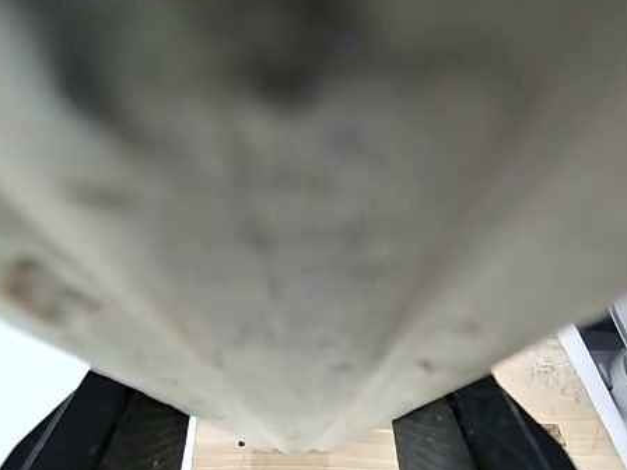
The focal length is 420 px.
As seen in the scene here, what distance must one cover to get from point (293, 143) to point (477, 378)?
0.047 meters

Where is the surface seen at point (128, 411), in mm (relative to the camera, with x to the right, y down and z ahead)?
(-27, 26, 59)

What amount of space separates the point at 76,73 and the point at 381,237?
3.0 cm

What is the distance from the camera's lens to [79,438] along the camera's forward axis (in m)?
0.055

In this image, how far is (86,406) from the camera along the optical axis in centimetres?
5.9

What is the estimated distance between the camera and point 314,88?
0.037 metres

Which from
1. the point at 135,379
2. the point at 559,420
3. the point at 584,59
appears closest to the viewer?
the point at 584,59

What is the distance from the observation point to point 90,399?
0.060 m

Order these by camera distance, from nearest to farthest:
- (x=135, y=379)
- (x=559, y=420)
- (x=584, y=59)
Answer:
1. (x=584, y=59)
2. (x=135, y=379)
3. (x=559, y=420)

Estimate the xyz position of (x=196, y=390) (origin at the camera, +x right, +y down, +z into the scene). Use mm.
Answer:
(-18, 25, 64)

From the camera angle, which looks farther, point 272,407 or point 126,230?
point 272,407

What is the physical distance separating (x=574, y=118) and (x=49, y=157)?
45mm

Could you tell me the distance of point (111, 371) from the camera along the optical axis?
0.059 m

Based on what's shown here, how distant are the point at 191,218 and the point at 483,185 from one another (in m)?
0.027

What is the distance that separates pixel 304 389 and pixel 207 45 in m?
0.048

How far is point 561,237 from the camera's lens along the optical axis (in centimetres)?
4.0

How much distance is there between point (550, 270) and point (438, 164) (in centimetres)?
1.7

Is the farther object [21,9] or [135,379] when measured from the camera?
[135,379]

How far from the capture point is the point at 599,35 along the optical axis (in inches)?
1.39

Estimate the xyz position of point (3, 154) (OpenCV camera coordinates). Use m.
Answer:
(-0.027, -0.007, 0.038)

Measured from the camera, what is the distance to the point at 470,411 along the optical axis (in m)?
0.060

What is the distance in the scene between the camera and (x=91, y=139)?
0.038 m

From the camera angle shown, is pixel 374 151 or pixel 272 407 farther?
pixel 272 407
